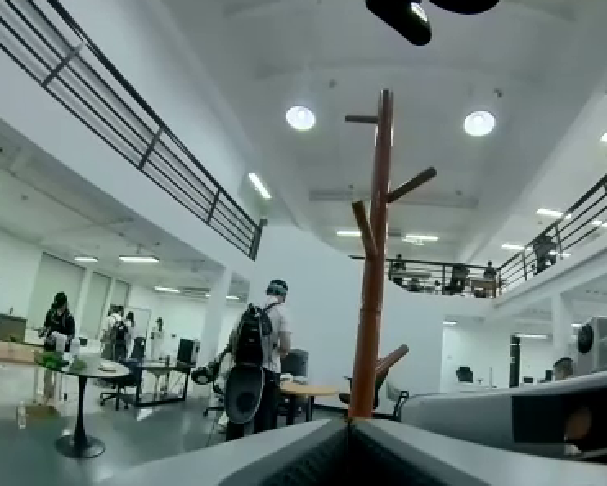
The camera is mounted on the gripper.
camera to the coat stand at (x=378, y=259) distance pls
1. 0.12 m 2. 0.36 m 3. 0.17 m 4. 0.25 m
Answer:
2
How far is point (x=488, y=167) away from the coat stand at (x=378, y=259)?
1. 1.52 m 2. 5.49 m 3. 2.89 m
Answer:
2
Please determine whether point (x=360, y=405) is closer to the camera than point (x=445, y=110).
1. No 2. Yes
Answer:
2
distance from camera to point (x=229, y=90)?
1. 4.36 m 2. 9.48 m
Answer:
1
